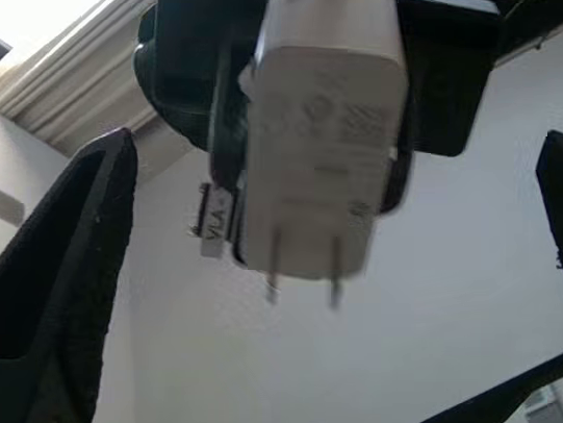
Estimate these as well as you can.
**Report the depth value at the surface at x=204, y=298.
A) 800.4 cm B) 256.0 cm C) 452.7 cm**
B)

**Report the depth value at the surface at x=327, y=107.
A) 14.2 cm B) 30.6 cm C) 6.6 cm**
A)

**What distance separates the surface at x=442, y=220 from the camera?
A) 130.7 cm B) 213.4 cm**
B)

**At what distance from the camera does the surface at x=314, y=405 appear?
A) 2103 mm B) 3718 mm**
A)

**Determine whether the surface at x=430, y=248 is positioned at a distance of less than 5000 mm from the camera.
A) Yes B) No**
A)

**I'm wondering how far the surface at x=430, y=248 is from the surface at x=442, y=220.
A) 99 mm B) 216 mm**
A)

